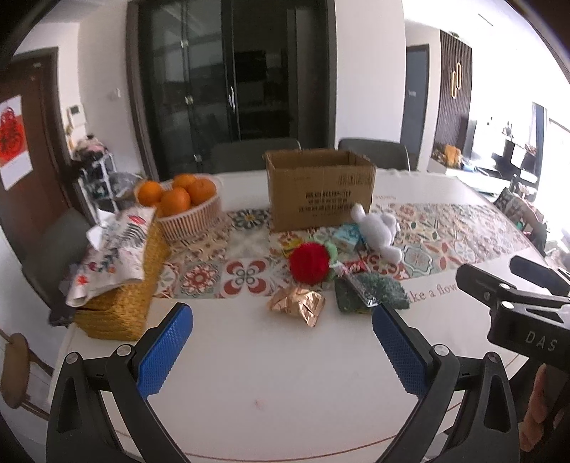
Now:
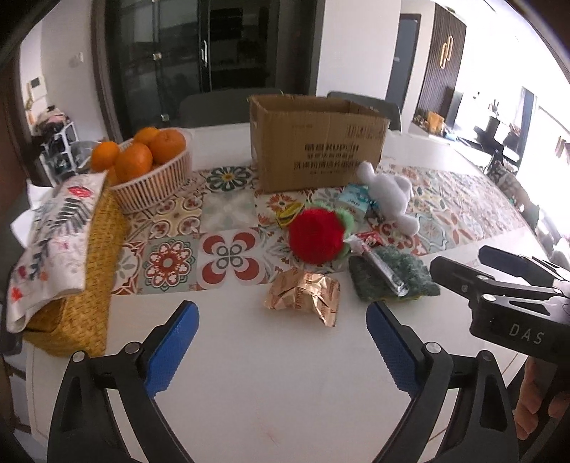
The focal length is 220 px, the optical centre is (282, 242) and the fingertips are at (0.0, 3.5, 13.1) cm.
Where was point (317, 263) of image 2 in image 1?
[310, 283]
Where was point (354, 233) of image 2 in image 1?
[341, 261]
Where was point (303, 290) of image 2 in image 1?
[292, 299]
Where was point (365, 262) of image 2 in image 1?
[345, 282]
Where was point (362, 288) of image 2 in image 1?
[340, 301]
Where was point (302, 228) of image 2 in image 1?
[297, 257]
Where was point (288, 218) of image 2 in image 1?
[290, 250]
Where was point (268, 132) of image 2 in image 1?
[276, 184]
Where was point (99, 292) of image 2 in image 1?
[145, 293]
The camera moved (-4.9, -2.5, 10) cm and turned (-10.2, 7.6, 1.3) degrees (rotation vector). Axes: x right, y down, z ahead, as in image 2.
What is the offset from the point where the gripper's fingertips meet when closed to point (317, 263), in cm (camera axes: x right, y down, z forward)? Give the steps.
Same point in image 1: (310, 283)
Lens distortion: small
With the camera's turn undone = (310, 283) rotated by (10.2, -7.6, -1.3) degrees = (281, 243)
Parallax in x = 281 - 317 = -36 px
Pixels from centre = 281 - 282 = -1 px
Depth = (focal length · move right - pixels from centre · move ahead) / parallax = (220 · (-4.9) - (-1) · 10) / (-36) = (-1078 - (-10)) / (-36) = -1068 / (-36) = 29.7 cm
Right of the camera = (x - centre x) · depth / focal length = (317 - 282) · 29.7 / 220 = 4.7 cm
Down from the camera = (y - centre y) · depth / focal length = (263 - 242) · 29.7 / 220 = 2.8 cm
From the fingertips = (right, down, depth) - fingertips = (4.7, 2.8, 29.7) - (0.0, 3.5, 13.1) = (4.7, -0.7, 16.6) cm
Is that point where the fingertips would close? no
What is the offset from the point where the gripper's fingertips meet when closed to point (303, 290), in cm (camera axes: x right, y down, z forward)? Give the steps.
Same point in image 1: (292, 299)
Lens distortion: small
With the camera's turn undone = (292, 299) rotated by (10.2, -7.6, -1.3) degrees = (264, 259)
Parallax in x = 264 - 303 = -39 px
Pixels from centre = 264 - 282 = -18 px
Depth = (focal length · move right - pixels from centre · move ahead) / parallax = (220 · (-4.9) - (-18) · 10) / (-39) = (-1078 - (-180)) / (-39) = -898 / (-39) = 23.0 cm
Right of the camera ≈ 2.3 cm
Down from the camera ≈ 5.2 cm
From the fingertips = (right, down, depth) - fingertips = (2.3, 5.2, 23.0) - (0.0, 3.5, 13.1) = (2.3, 1.7, 9.9) cm
Is that point where the fingertips would close? no
